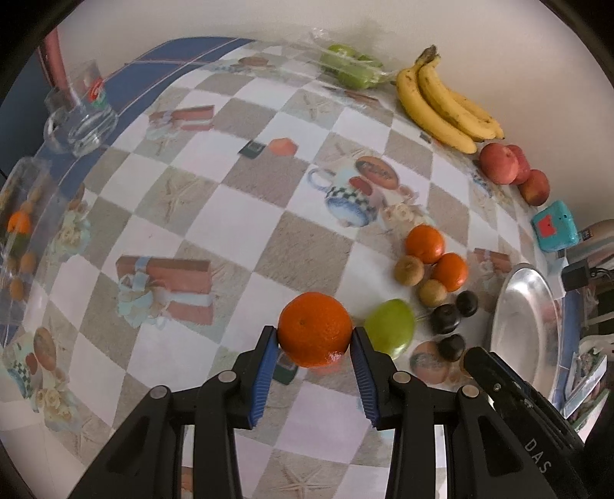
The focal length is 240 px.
- Determine whether the point at [246, 243] is positioned at a distance of less than 3.8 inches from the camera. Answer yes or no.
= No
- Between the point at [425, 135] and the point at [358, 154], which is nearer the lens?
= point at [358, 154]
- How far away from the viewer does the point at [342, 458] sit? Answer in inches. Digits only.
= 5.7
- How far into the scene is the point at [267, 217], counting from the camera? Answer in inches. Digits only.
= 7.5
